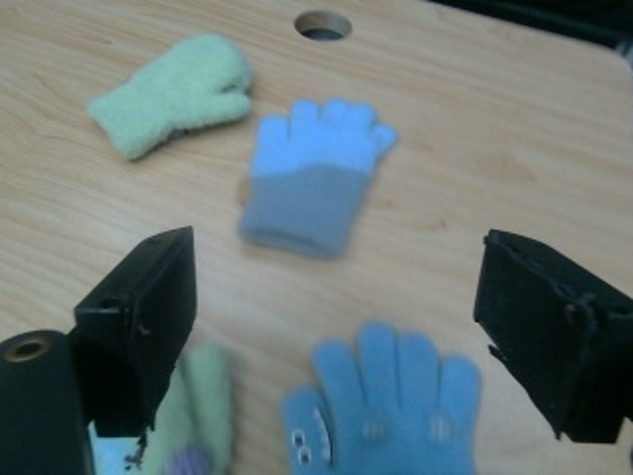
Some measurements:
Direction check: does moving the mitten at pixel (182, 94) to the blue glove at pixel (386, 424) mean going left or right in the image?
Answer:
right
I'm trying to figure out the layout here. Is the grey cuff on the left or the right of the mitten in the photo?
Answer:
right
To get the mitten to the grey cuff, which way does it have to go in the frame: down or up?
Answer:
down
